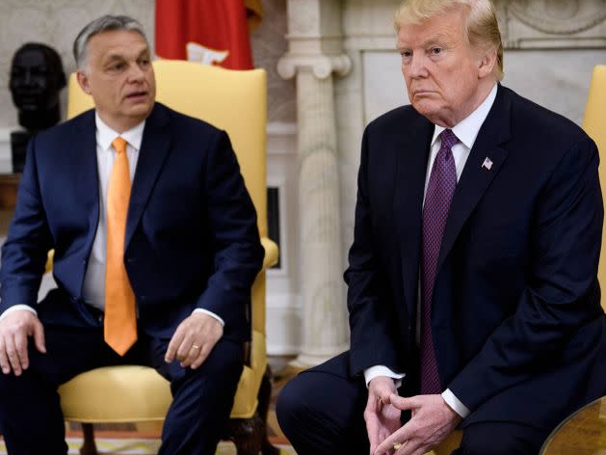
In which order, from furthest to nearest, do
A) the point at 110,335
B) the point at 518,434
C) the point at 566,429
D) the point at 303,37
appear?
the point at 303,37 > the point at 110,335 > the point at 518,434 > the point at 566,429

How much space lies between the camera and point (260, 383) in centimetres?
304

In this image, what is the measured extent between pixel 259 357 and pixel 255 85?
821 millimetres

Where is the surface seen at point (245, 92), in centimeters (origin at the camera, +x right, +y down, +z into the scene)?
(-17, -40, 323)

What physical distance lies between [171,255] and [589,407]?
135cm

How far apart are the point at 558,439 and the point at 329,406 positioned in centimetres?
75

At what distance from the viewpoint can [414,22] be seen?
7.28ft

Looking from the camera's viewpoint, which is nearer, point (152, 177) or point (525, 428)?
point (525, 428)

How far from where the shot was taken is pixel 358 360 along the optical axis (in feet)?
7.59

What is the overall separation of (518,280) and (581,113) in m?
2.15

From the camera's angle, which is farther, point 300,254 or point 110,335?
point 300,254

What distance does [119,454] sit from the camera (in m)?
3.48

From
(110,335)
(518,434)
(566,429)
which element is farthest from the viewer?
(110,335)

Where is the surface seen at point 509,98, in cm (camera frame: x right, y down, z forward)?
(44, -27, 233)

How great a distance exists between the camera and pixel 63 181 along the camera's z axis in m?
2.87

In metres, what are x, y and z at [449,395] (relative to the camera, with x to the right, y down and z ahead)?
(0.29, 0.33, 2.14)

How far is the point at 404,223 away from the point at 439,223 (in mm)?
79

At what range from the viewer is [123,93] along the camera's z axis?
2829mm

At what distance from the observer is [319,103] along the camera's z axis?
14.3ft

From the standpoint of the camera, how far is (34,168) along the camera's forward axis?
295 centimetres

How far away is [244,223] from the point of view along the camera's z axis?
9.30 feet

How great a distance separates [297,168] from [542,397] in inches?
104
